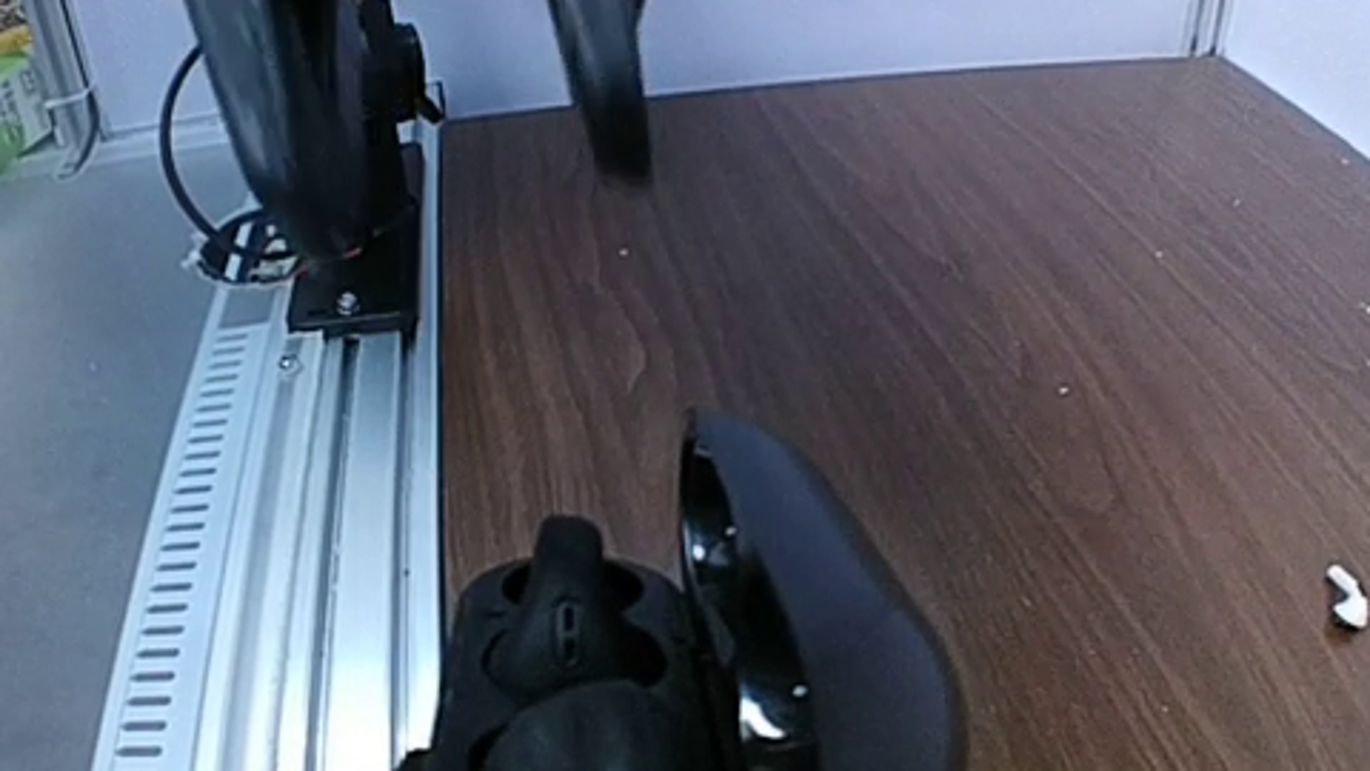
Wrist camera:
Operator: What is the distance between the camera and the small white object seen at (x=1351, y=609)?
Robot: 11 inches
